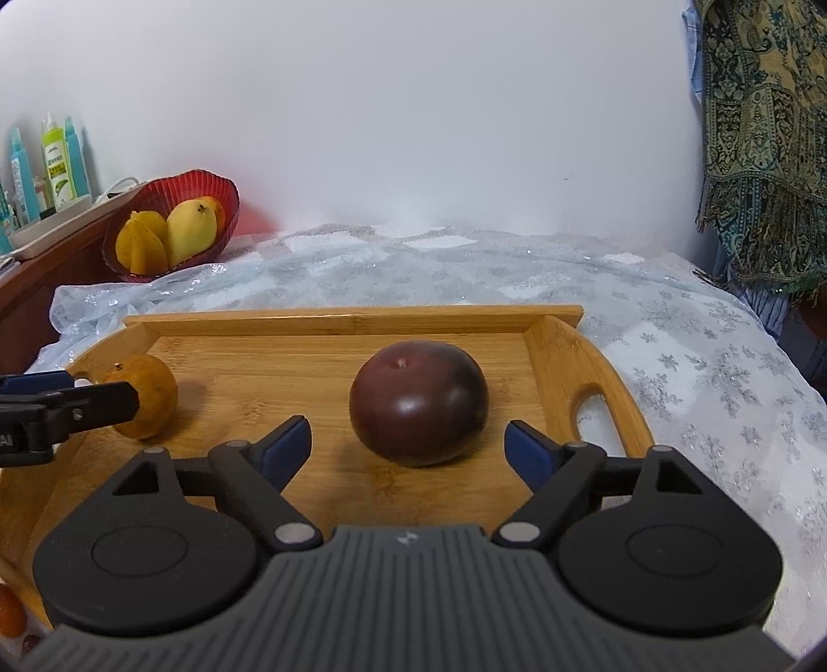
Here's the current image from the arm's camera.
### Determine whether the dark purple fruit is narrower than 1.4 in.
No

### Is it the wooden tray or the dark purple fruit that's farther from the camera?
The wooden tray

